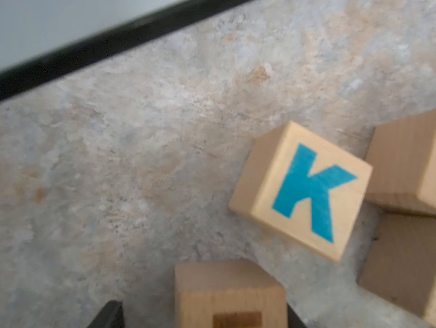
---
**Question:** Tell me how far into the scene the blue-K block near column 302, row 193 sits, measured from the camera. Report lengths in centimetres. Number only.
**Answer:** 8.3

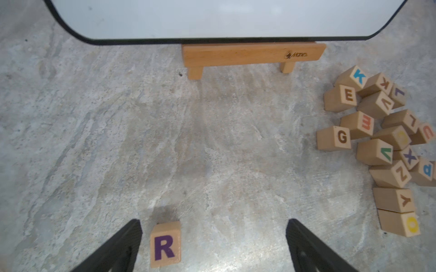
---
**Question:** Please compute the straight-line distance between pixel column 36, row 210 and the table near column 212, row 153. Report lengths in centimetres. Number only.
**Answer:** 19.9

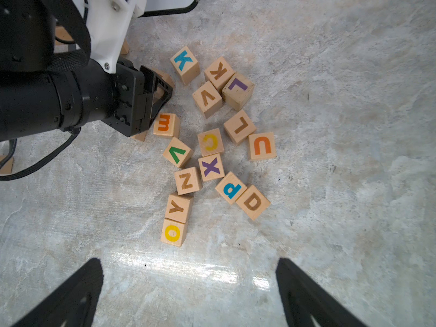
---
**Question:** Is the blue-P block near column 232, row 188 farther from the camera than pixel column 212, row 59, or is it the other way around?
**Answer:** pixel column 212, row 59

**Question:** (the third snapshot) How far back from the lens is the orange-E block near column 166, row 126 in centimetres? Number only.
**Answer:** 24.3

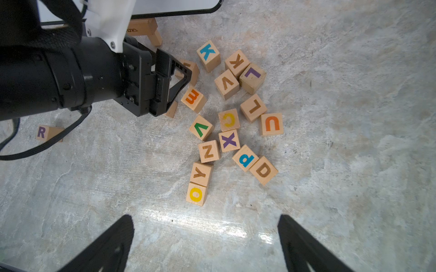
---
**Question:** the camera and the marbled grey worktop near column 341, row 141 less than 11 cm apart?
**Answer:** No

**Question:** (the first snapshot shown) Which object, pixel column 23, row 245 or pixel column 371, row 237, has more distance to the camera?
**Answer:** pixel column 371, row 237

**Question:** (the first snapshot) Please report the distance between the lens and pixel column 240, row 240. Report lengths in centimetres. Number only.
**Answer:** 10.9

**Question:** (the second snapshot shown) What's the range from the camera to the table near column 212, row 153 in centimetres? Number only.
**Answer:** 21.0

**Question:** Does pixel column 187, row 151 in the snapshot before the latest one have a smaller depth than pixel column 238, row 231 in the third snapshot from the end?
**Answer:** No

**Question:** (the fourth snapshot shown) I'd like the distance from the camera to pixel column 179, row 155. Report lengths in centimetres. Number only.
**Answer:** 28.3

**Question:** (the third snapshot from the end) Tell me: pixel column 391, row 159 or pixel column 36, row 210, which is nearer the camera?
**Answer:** pixel column 36, row 210

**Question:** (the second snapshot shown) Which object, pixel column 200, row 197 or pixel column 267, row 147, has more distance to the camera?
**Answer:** pixel column 267, row 147

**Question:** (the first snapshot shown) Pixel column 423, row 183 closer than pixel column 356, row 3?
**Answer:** Yes

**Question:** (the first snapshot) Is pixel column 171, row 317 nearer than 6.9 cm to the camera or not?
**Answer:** No

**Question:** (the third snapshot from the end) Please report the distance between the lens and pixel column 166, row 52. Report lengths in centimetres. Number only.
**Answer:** 22.4

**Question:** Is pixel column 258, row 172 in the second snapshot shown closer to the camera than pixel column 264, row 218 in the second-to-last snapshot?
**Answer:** Yes

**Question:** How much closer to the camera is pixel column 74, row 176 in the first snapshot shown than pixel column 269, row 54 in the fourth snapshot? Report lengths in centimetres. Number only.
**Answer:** 16.5

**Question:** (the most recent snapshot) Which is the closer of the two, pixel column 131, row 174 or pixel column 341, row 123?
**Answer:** pixel column 341, row 123

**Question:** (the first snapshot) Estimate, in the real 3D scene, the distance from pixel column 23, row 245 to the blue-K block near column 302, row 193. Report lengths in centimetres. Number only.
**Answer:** 9.5

